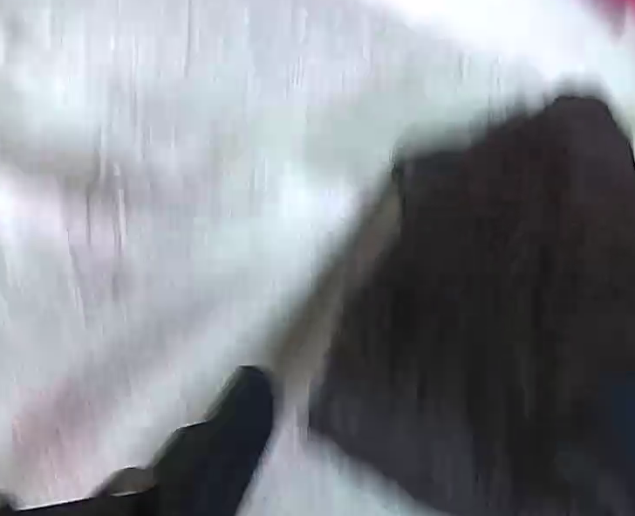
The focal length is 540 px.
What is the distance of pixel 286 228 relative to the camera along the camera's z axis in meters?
0.246

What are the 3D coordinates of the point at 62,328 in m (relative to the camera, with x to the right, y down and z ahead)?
(-0.104, 0.029, 0.198)

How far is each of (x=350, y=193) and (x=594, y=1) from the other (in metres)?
0.358

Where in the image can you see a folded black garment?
(566, 329)

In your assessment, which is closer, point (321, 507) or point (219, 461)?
point (219, 461)

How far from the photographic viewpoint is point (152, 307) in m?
0.211

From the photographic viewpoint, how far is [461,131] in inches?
13.00

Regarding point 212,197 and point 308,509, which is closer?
point 308,509

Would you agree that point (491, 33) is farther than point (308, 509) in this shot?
Yes

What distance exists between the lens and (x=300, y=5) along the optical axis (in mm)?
371

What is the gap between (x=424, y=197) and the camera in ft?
0.904

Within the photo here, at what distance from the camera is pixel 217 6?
338mm

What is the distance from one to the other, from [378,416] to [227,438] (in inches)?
4.98

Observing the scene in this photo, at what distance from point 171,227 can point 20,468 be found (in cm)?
12.1

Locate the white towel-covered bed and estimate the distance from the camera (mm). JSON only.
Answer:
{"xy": [96, 172], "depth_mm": 241}

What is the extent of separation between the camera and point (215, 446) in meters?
0.082

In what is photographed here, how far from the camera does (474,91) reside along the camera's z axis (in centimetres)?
36.5

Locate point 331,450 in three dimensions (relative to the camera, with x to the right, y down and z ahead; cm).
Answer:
(0.3, 7.5, 20.1)

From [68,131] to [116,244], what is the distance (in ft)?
0.255
